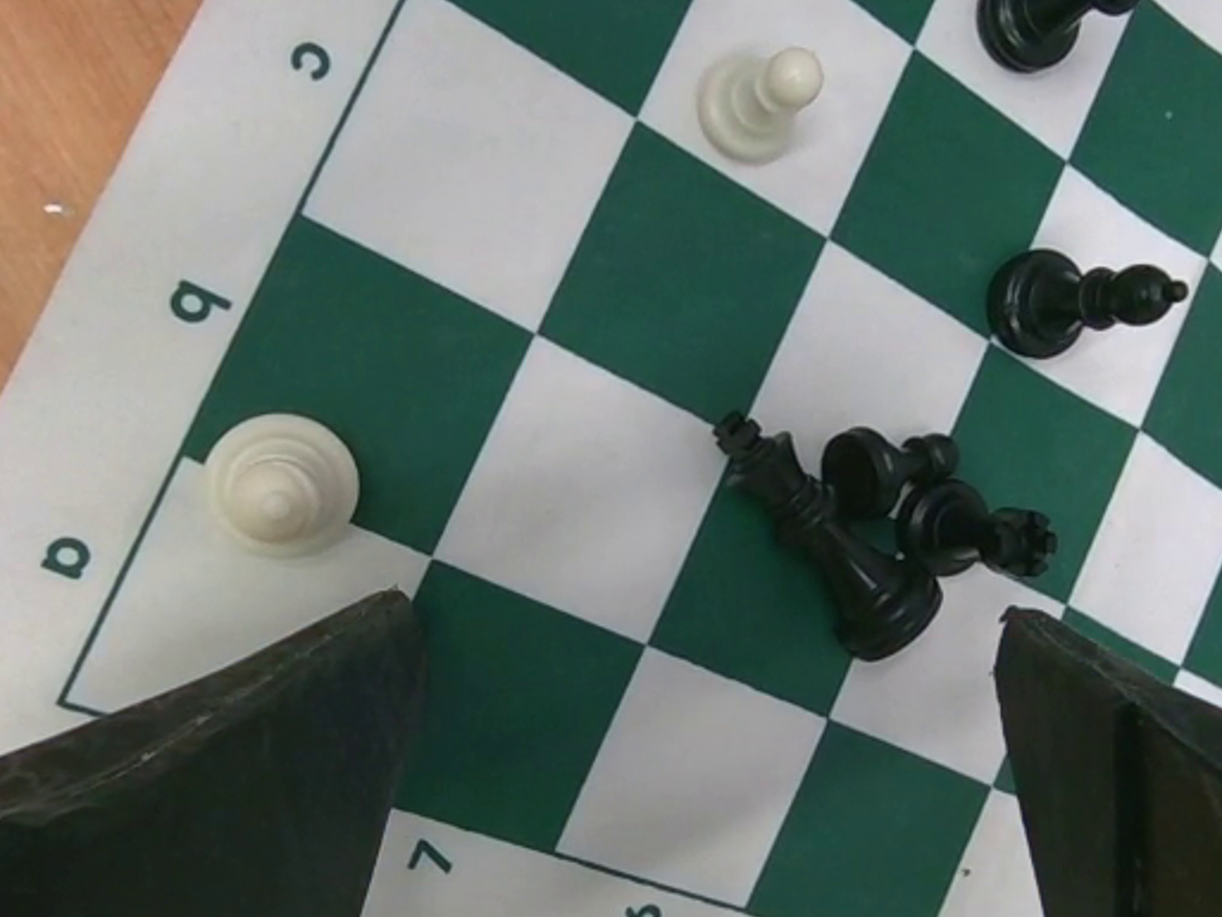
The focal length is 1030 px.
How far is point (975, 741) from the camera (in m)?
0.193
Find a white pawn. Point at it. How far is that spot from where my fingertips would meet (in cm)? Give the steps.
Where the fingertips would meet: pixel (703, 623), depth ≈ 14.9 cm
White pawn: pixel (758, 89), depth ≈ 14.8 cm
Ahead = object depth − fingertip depth = 14.8 − 14.9 = -0.1 cm
Right of the fingertips ≈ 0.8 cm
Down from the fingertips ≈ -7.7 cm
Straight-line distance = √(ahead² + right² + down²) = √((-0.1)² + 0.8² + (-7.7)²) = 7.7 cm
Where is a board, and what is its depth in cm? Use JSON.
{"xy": [429, 244], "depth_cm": 14.8}
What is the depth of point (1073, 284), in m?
0.179
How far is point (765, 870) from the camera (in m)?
0.178
